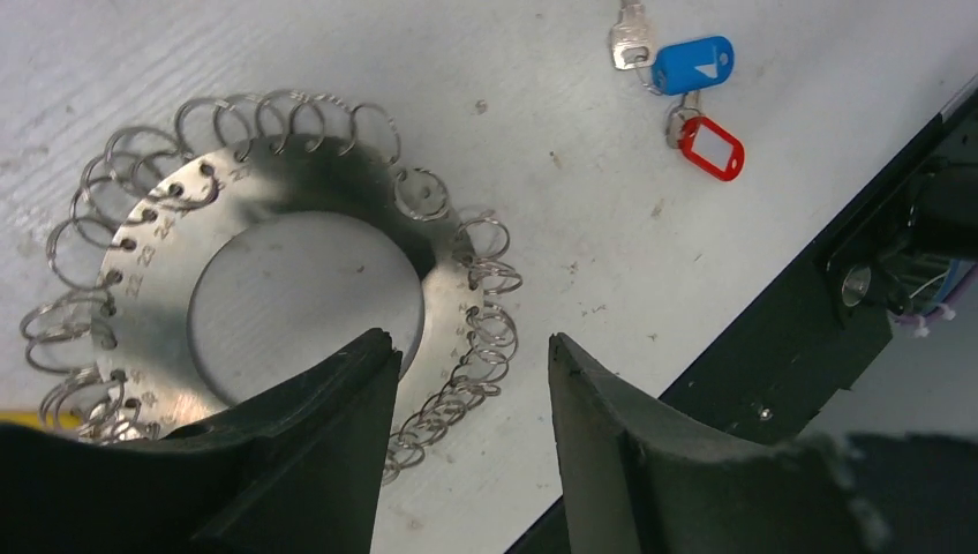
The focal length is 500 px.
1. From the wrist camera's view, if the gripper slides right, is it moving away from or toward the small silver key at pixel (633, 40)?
toward
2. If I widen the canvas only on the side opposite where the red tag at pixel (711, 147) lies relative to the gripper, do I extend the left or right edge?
left
